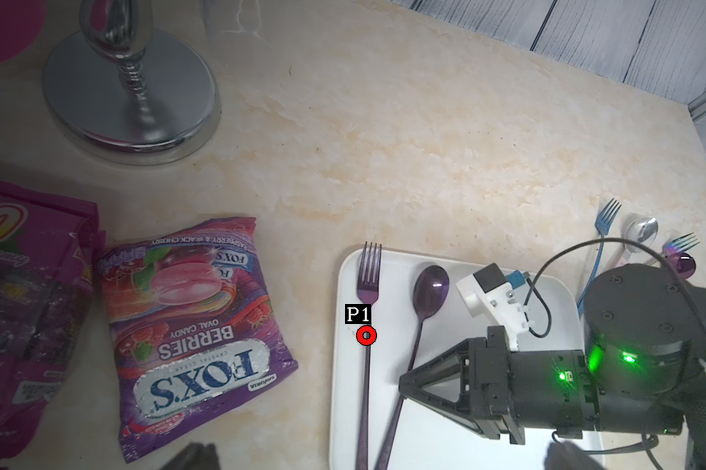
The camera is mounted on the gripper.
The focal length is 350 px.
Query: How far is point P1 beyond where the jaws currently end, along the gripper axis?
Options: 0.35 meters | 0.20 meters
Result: 0.20 meters
